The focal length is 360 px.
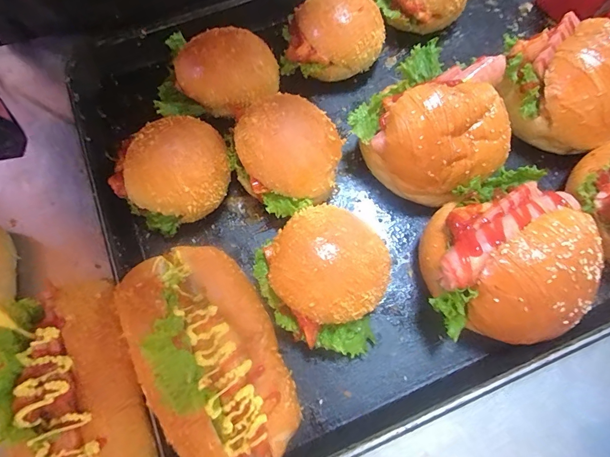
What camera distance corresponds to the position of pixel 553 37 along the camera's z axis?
0.969ft

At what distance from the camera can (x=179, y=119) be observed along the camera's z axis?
28.1cm

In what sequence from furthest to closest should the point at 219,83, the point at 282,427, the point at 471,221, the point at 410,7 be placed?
the point at 410,7
the point at 219,83
the point at 471,221
the point at 282,427

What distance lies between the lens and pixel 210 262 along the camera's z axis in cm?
24.8

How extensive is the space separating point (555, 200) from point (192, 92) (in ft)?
0.965

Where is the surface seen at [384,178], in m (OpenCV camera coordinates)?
(0.069, -0.043, 0.306)

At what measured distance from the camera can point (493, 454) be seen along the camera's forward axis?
252 mm

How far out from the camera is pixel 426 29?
354 millimetres

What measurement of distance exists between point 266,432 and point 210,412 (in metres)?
0.039

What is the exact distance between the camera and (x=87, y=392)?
8.69 inches

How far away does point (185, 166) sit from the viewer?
0.866 feet

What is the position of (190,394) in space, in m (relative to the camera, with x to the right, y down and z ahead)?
(-0.066, 0.096, 0.205)

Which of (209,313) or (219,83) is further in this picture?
(219,83)

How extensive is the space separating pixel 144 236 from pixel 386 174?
0.213m

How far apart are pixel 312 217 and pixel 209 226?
10.3 centimetres

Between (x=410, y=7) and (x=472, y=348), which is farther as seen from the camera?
(x=410, y=7)

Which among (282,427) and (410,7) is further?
(410,7)

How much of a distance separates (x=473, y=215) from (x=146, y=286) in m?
0.228

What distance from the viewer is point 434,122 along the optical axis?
25.4 centimetres

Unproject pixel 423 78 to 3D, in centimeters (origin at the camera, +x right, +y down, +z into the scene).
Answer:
(9.9, -12.6, 29.9)

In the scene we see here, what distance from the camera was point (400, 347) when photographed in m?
0.276

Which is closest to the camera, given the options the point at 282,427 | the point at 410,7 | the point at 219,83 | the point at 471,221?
the point at 282,427

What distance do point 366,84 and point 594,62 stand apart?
179mm
